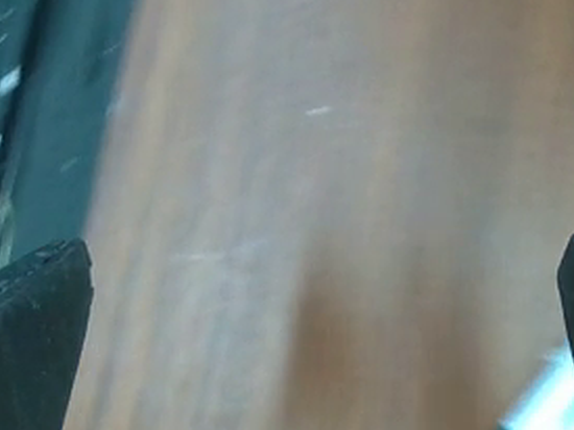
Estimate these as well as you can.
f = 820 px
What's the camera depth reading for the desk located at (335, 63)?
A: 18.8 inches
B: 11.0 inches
B

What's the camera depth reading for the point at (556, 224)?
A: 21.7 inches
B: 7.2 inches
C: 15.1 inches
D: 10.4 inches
D

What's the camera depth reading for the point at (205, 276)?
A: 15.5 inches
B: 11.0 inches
B

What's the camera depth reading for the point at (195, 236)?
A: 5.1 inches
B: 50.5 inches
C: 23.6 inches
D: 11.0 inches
D

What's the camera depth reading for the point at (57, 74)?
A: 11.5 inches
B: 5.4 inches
A

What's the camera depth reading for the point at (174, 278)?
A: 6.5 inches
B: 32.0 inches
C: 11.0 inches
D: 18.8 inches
C

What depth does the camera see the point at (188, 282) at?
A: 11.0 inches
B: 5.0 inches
A

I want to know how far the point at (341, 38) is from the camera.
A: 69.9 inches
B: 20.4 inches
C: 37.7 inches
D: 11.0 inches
D

